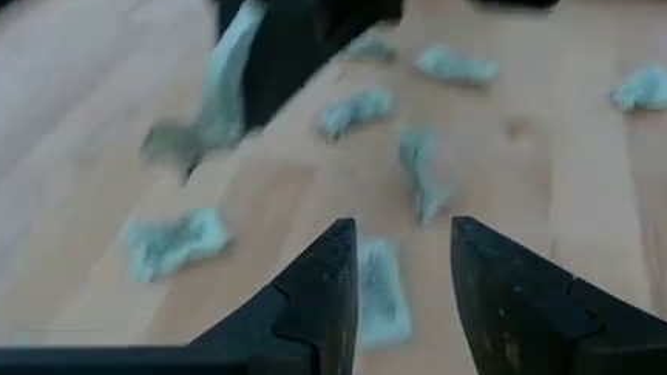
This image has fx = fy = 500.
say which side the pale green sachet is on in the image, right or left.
left
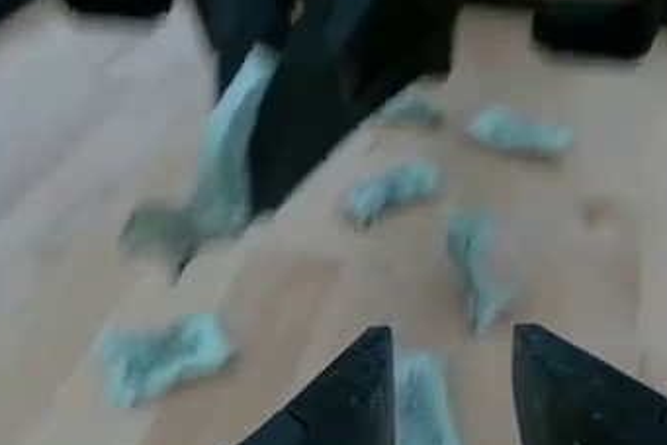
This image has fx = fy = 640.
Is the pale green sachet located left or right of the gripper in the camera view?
left
